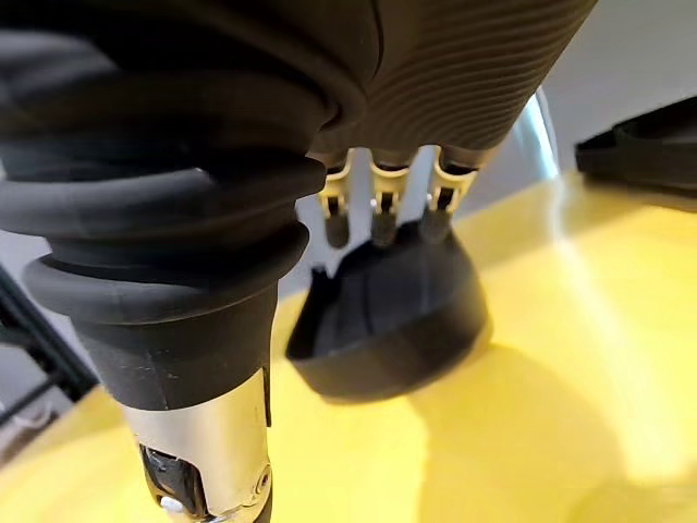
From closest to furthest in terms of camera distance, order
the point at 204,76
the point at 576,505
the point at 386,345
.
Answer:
the point at 204,76 → the point at 576,505 → the point at 386,345

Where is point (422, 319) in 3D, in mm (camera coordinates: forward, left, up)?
(207, -51, -29)

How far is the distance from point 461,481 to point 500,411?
41 millimetres

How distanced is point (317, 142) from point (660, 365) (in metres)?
0.179

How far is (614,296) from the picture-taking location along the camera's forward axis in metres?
0.197

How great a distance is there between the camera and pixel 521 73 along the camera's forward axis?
6.9cm

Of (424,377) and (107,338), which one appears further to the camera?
(424,377)

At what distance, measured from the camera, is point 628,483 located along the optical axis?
116 mm

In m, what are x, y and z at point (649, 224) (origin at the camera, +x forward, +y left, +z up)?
(0.243, -0.228, 0.036)

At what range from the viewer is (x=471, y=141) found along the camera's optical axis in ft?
0.300

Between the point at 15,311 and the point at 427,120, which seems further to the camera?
the point at 15,311

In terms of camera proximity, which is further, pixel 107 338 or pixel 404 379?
pixel 404 379

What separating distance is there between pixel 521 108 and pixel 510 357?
0.153m

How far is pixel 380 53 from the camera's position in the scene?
61 mm

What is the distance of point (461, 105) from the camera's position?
3.05 inches

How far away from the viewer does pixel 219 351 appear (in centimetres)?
6.7

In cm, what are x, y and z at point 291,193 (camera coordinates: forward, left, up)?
(6.2, 0.9, 1.5)

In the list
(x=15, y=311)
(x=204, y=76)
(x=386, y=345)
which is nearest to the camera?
(x=204, y=76)

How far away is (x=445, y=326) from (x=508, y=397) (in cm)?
5.3

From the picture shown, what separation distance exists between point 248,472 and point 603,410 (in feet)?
0.493

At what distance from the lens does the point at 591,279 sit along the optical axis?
0.220m

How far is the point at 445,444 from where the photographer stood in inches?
6.46

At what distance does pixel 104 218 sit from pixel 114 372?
0.034m
